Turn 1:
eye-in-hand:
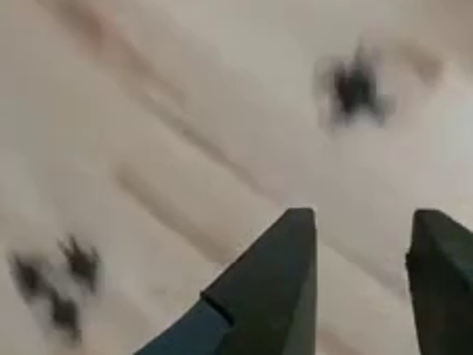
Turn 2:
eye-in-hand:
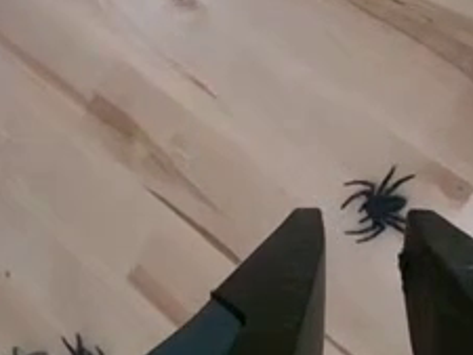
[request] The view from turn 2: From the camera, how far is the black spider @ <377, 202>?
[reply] Approximately 26.7 cm
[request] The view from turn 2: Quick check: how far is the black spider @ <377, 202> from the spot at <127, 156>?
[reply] Approximately 12.5 cm
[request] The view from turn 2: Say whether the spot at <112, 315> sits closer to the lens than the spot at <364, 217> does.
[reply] No
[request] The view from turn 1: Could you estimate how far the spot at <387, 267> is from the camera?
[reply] Approximately 26.6 cm
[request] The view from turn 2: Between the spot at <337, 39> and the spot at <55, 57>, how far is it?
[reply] Approximately 15.1 cm
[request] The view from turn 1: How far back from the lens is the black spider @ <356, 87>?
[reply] Approximately 25.6 cm
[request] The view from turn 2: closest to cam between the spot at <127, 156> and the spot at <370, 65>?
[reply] The spot at <370, 65>
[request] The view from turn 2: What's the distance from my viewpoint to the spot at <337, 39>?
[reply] Approximately 27.1 cm
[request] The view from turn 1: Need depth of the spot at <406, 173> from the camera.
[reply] Approximately 25.3 cm
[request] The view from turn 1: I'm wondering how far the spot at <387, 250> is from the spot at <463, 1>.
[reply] Approximately 9.9 cm
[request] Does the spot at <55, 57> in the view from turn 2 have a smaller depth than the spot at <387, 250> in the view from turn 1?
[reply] No
